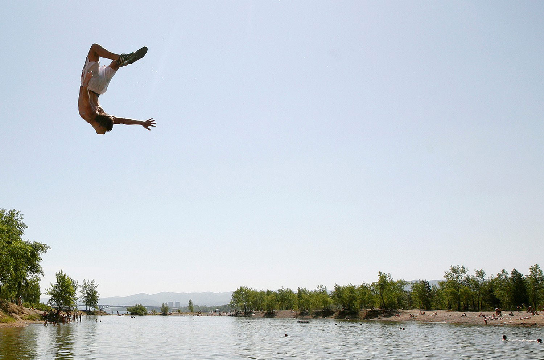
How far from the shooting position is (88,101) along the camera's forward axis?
223 inches

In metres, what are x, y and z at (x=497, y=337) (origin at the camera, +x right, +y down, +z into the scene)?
(25.95, 18.11, 41.22)

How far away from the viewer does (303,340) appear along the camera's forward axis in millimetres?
42406

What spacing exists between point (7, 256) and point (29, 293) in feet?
105

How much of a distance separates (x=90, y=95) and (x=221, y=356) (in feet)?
88.7

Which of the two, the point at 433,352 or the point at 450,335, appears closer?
the point at 433,352

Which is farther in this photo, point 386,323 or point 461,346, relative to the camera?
point 386,323

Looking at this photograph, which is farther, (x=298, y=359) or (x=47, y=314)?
(x=47, y=314)

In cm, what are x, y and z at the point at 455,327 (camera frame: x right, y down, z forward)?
(3086, 2476, 6038)

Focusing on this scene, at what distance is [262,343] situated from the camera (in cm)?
3984

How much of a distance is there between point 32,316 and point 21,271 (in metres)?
19.0

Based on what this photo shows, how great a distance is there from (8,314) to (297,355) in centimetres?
4429

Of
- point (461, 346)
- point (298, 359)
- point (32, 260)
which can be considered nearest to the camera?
point (298, 359)

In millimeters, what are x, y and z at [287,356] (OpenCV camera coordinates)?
(1258, 14103, 28609)

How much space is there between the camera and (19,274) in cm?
4638

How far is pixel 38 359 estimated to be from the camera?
2205 centimetres

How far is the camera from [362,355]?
29.9m

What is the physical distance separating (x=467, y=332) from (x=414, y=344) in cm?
1594

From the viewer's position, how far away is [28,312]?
62219mm

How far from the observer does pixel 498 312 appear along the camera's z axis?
65.4m

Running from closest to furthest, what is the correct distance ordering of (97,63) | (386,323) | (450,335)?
(97,63) < (450,335) < (386,323)

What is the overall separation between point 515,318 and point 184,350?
58757 millimetres

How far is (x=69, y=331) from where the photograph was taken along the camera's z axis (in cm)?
4897
